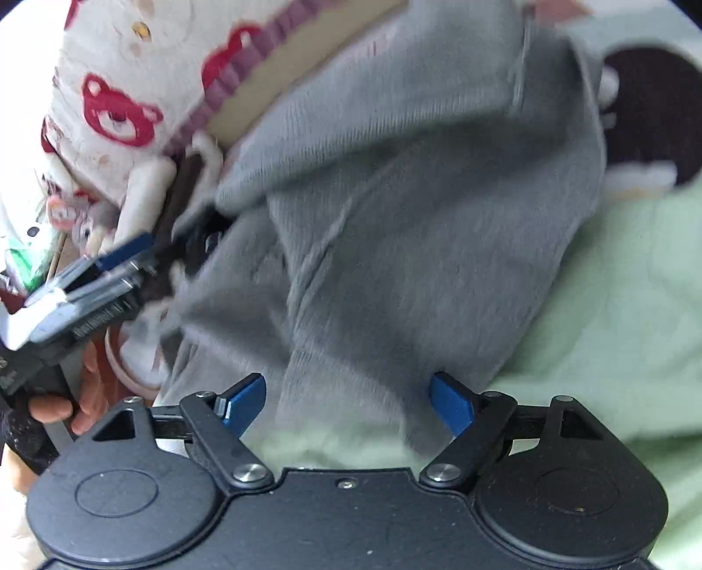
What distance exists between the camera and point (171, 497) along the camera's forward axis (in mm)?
44

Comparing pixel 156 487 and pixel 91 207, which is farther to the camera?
pixel 91 207

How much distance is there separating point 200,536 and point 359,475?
0.104 feet

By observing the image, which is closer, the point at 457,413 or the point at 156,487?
the point at 156,487

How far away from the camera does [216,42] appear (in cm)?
37.7

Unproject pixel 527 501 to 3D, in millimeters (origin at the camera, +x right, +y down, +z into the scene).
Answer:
(33, 36, 43)

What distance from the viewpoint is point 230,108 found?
0.513 meters

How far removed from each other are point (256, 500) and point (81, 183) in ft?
3.459

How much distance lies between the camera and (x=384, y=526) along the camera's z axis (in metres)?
0.043

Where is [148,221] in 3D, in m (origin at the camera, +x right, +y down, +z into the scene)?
(-0.375, -0.158, 0.529)

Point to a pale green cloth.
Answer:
(623,307)

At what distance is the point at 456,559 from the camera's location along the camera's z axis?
35 millimetres

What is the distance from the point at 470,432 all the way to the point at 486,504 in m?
0.026

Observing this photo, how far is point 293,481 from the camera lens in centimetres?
5.4

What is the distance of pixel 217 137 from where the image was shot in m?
0.579

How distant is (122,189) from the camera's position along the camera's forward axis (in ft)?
2.316

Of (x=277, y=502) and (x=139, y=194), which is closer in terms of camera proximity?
(x=277, y=502)

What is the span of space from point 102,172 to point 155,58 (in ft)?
1.370
